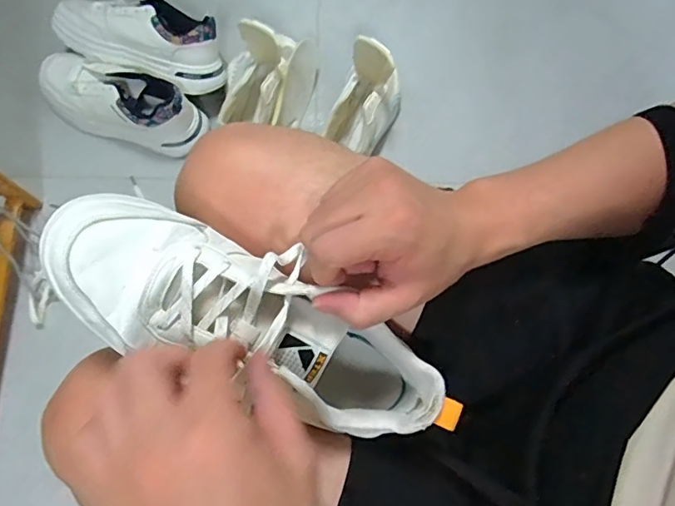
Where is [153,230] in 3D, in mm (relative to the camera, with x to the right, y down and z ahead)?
(-118, -15, 332)

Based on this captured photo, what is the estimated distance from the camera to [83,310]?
1.076 ft

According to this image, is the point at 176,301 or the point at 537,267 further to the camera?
the point at 537,267

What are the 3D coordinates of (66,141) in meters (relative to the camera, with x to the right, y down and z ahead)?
(-0.472, -0.195, 0.903)

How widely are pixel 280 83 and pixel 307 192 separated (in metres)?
0.510

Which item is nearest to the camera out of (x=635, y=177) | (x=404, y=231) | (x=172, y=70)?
(x=404, y=231)

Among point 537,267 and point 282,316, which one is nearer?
point 282,316

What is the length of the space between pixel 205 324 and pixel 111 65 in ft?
2.268

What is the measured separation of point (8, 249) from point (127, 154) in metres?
0.237

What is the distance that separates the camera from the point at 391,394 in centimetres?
41.3

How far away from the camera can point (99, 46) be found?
0.849 metres

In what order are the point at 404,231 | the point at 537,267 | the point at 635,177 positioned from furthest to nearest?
the point at 537,267 → the point at 635,177 → the point at 404,231

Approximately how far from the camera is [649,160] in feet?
1.164

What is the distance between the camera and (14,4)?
119.9cm

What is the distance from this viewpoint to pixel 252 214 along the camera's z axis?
0.390m

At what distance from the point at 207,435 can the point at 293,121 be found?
75.3 centimetres

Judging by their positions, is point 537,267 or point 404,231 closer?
point 404,231

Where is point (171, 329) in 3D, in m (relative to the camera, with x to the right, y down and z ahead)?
(-0.107, 0.050, 0.335)

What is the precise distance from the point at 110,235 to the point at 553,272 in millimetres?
317

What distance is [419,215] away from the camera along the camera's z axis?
0.314 meters

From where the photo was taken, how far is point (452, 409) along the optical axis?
0.369 m

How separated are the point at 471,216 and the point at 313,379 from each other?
15.3 cm

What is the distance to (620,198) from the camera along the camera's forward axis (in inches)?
13.85
